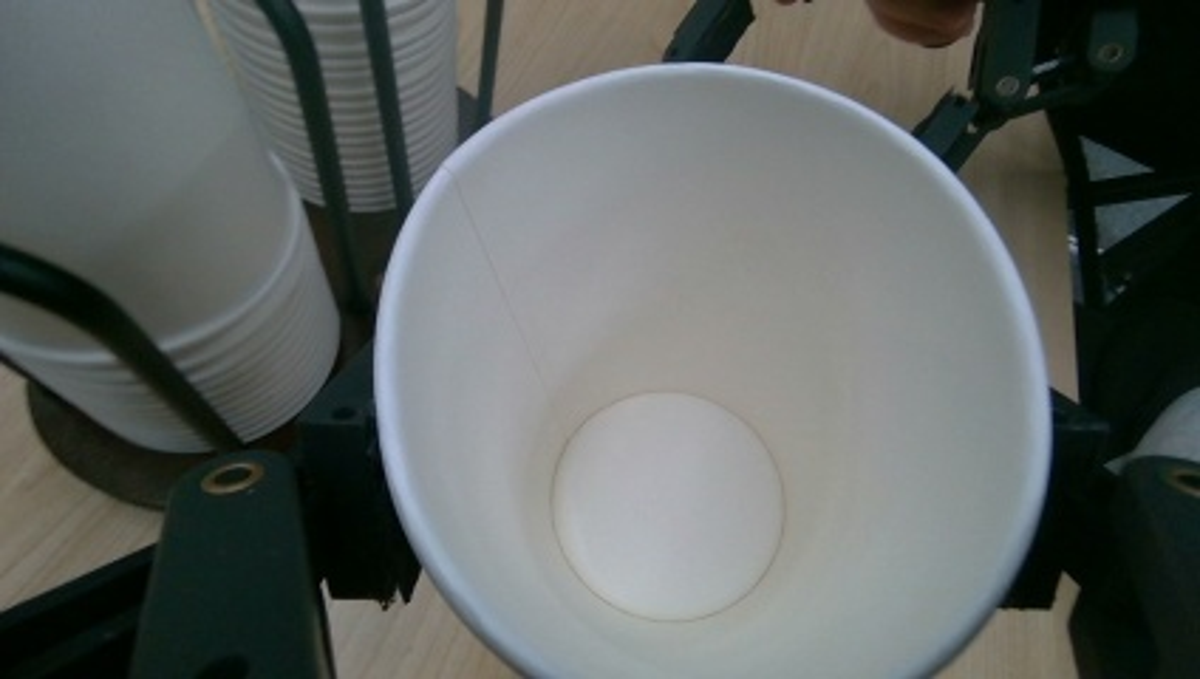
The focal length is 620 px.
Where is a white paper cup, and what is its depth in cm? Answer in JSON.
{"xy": [714, 428], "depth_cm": 12.8}
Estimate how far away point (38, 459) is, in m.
0.186
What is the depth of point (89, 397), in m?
0.151
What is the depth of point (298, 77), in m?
0.136
